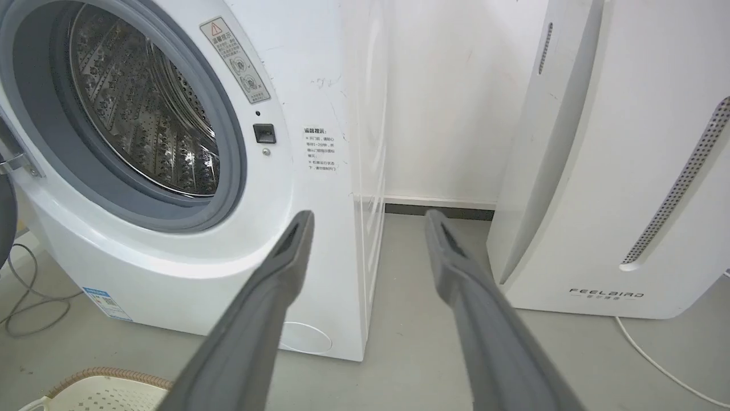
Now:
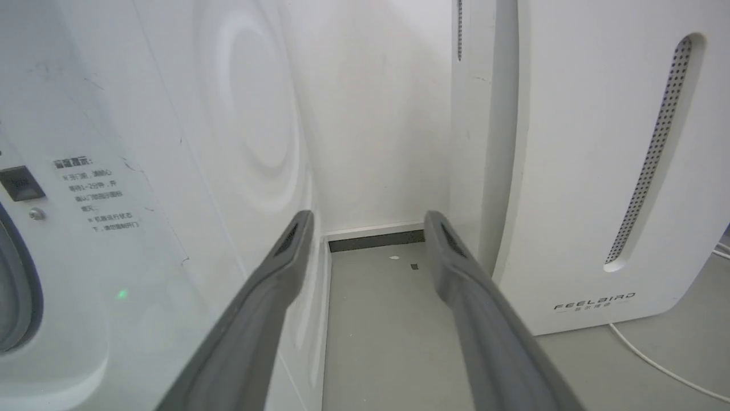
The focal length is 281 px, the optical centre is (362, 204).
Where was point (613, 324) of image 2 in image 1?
[619, 318]
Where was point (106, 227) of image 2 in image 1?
[317, 167]
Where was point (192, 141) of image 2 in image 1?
[359, 123]
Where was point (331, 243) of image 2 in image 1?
[387, 205]
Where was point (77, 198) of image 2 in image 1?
[308, 149]
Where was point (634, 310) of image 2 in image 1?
[640, 310]
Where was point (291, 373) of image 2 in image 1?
[365, 286]
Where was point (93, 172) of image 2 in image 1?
[324, 138]
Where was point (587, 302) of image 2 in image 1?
[599, 292]
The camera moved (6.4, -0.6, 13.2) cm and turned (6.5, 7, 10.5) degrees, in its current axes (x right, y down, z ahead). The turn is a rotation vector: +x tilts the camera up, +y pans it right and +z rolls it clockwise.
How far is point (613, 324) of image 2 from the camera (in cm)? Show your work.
Match in image 1: (619, 318)
Lens distortion: too large to triangulate
Depth by eye ≈ 52.4 cm
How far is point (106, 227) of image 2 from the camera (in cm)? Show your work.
Match in image 1: (317, 167)
Lens distortion: too large to triangulate
Depth by eye ≈ 16.4 cm
